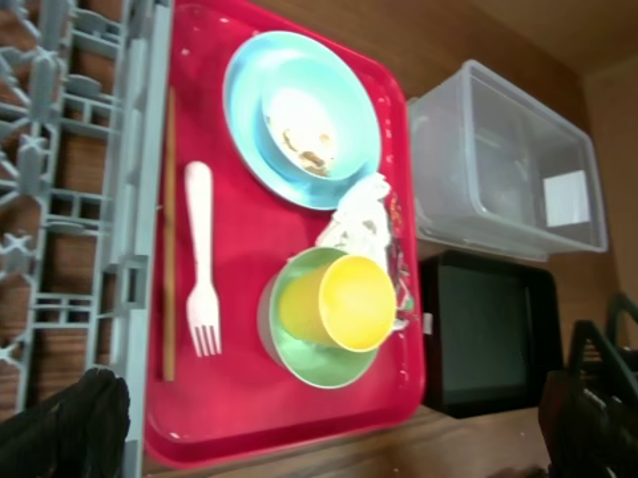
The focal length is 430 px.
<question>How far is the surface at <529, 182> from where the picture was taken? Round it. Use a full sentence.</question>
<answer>The z-distance from the camera to the surface at <529, 182> is 0.69 meters.</answer>
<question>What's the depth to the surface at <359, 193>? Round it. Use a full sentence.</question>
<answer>The range from the camera to the surface at <359, 193> is 0.42 meters.</answer>
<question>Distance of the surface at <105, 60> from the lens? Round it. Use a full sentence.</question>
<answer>The estimated depth of the surface at <105, 60> from the camera is 0.34 meters.</answer>
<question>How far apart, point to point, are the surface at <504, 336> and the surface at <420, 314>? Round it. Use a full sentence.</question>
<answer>A straight line from the surface at <504, 336> to the surface at <420, 314> would be 0.18 meters long.</answer>
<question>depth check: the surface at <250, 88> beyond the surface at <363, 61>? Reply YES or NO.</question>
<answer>NO.</answer>
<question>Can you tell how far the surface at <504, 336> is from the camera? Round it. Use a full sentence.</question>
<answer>By my estimate, the surface at <504, 336> is 0.58 meters from the camera.</answer>
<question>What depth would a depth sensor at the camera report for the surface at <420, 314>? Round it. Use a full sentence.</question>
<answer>The camera sees the surface at <420, 314> at a depth of 0.47 meters.</answer>
